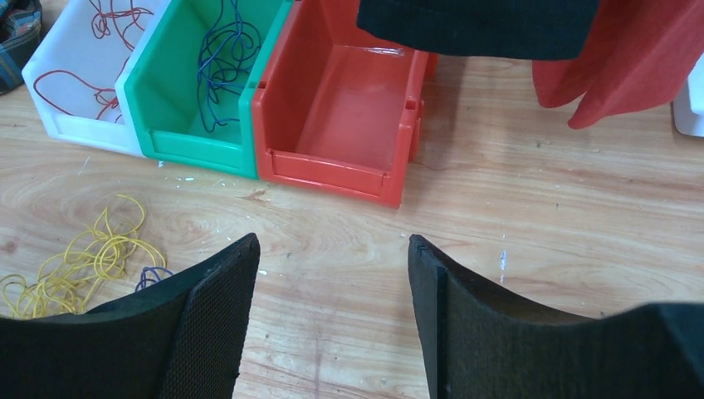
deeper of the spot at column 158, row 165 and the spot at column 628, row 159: The spot at column 158, row 165
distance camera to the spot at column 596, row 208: 10.6 inches
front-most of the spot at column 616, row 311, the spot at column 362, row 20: The spot at column 362, row 20
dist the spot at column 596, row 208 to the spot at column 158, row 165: 15.5 inches
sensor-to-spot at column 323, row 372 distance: 10.4 inches
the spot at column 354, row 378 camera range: 10.2 inches
